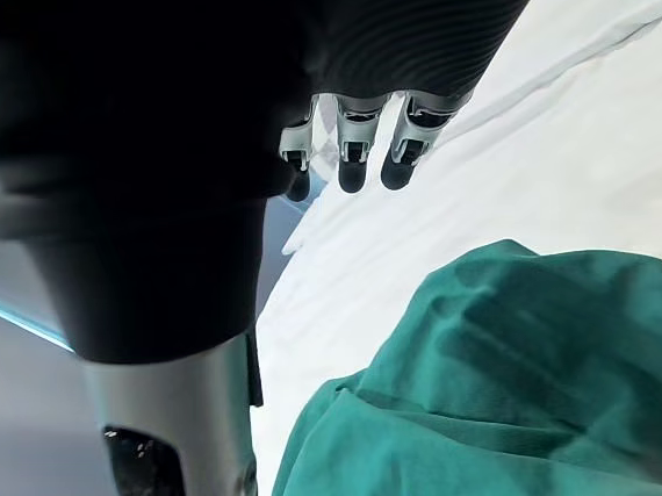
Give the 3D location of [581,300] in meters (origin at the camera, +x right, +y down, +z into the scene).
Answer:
(0.107, 0.023, 0.158)

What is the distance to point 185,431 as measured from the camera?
61 millimetres

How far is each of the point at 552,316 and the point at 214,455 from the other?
15.4cm

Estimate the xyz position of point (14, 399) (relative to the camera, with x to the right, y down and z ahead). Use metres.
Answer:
(-0.936, 0.446, 0.955)

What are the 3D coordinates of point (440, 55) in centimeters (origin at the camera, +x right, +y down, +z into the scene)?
(2.3, -4.0, 7.7)

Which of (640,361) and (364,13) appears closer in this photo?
(364,13)

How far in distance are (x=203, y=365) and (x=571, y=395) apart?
14.6 cm

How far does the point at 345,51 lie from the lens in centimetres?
7.2

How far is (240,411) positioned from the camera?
0.226ft

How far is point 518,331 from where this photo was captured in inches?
6.49

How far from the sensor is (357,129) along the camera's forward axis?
0.472ft

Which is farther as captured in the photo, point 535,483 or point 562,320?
point 562,320

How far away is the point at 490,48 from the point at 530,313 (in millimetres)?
126

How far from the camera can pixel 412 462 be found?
15.4cm

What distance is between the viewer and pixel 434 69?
0.267 ft

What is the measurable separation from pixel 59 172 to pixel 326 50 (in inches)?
1.83

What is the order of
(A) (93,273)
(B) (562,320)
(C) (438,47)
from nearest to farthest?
1. (A) (93,273)
2. (C) (438,47)
3. (B) (562,320)

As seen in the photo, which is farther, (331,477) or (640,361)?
(331,477)

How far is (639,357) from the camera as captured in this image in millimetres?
134

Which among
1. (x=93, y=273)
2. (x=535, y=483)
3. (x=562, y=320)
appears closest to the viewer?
(x=93, y=273)

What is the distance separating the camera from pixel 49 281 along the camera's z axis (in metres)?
0.052

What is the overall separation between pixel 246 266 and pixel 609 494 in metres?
0.137

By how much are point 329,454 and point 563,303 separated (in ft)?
0.460
